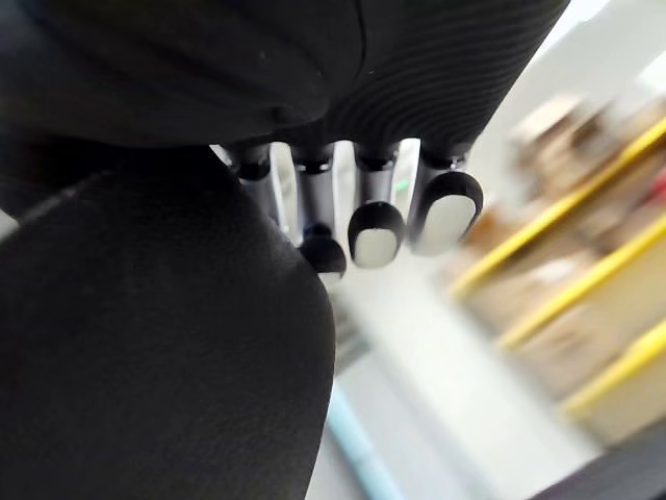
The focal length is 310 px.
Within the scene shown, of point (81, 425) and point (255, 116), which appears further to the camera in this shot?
point (255, 116)

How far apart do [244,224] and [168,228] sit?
0.67 inches

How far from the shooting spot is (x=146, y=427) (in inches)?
1.93

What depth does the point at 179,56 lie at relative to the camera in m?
0.05

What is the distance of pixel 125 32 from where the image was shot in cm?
4.2

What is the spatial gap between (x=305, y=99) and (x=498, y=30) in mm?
41

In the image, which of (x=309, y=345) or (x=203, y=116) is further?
(x=309, y=345)

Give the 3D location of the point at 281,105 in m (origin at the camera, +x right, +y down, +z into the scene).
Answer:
(-0.009, -0.032, 0.065)

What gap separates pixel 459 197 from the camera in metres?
0.10

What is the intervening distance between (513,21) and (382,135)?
0.04 meters

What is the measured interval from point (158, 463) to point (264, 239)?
48mm

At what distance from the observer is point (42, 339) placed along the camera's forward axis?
0.04m

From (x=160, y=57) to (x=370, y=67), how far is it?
0.137 ft

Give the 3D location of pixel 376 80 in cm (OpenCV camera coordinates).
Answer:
(1.2, -4.1, 7.2)

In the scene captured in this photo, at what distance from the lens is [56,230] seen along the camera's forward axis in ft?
0.17

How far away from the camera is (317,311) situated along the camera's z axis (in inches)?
3.46

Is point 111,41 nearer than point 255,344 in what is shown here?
Yes

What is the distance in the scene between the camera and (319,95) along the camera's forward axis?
0.07 metres

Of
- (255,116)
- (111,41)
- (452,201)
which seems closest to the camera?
(111,41)

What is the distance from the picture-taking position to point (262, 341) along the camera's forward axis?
0.229ft

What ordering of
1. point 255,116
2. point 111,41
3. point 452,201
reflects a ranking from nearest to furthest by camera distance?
point 111,41, point 255,116, point 452,201

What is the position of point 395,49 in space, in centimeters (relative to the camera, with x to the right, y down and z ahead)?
(1.4, -4.3, 6.4)

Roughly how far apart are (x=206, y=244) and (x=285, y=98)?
3.3 cm
